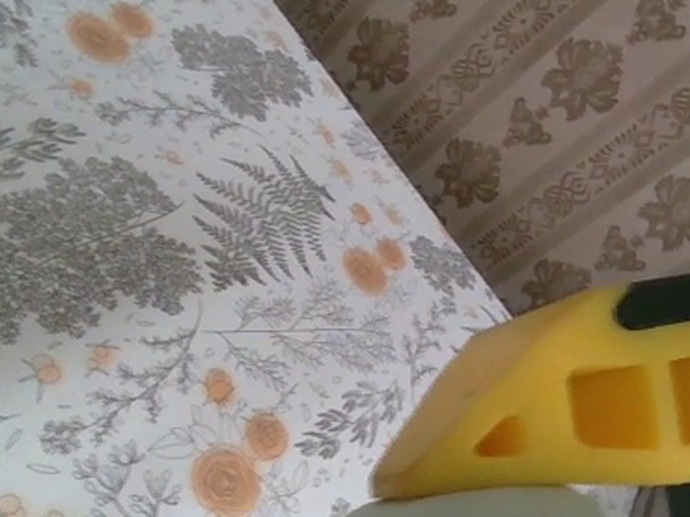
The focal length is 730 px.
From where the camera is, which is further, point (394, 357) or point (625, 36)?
point (625, 36)

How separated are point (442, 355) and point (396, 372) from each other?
61 millimetres

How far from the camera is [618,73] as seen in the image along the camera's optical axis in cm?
59.8

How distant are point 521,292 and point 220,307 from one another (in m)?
0.359

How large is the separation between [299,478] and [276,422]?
3.5cm

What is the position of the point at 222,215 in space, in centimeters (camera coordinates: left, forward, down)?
(7.9, 48.7, -2.7)

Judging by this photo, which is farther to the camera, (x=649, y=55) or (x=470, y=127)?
(x=470, y=127)

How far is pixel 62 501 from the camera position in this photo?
1.059 feet

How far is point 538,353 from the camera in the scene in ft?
0.289

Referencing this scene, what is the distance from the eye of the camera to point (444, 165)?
705 millimetres

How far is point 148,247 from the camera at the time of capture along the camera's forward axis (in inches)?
17.04

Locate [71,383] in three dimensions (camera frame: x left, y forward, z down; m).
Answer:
(0.133, 0.358, 0.061)

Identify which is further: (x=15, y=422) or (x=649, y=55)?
(x=649, y=55)

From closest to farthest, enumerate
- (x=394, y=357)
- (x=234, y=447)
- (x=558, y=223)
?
(x=234, y=447), (x=394, y=357), (x=558, y=223)

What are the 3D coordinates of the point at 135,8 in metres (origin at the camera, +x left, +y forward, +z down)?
(0.148, 0.544, -0.176)

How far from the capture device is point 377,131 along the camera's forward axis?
0.735 meters

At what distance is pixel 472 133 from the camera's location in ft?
2.233

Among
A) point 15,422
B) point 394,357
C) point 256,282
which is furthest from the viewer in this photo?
point 394,357

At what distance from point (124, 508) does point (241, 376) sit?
0.108 metres

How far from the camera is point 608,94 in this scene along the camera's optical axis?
1.990 feet

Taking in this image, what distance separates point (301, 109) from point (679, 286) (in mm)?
541

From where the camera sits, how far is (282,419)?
0.424 meters

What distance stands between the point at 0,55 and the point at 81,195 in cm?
9.8
